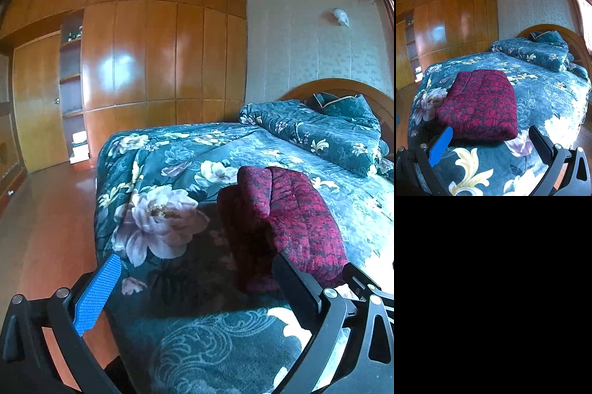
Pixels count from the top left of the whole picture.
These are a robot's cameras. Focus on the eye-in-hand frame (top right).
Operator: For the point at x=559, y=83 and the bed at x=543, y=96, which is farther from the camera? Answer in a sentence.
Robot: Measured from the camera, the farther of the point at x=559, y=83 and the bed at x=543, y=96 is the point at x=559, y=83.
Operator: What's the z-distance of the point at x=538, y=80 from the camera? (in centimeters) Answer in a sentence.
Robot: In camera coordinates, the point at x=538, y=80 has a depth of 55.0 centimeters.
